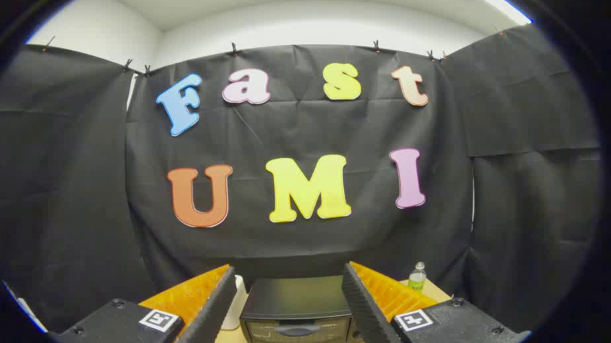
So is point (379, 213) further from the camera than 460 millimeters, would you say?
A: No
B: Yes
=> B
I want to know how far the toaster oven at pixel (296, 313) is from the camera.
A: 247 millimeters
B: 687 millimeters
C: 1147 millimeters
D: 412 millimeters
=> D
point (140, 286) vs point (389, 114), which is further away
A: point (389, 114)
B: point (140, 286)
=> A
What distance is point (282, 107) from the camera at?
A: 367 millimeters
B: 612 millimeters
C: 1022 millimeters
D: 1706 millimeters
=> C
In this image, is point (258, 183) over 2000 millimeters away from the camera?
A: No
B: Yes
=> A
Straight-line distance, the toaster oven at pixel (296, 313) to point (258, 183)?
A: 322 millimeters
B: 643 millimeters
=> B
